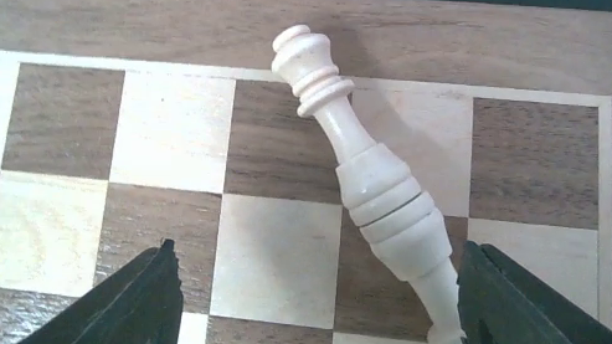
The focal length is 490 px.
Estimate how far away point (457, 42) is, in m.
0.125
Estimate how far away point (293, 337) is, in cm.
11.6
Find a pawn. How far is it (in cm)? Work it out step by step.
Pixel: (397, 217)
Endpoints: (347, 210), (410, 171)
Apparent size = √((410 − 347)² + (210 − 171)²) = 74 px
Actual size ≈ 1.7 cm
Distance = focal length × actual size ÷ apparent size = 490 × 1.7 ÷ 74 = 11.3 cm
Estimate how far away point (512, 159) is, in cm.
11.9
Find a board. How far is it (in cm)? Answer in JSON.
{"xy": [63, 157], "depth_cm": 12.8}
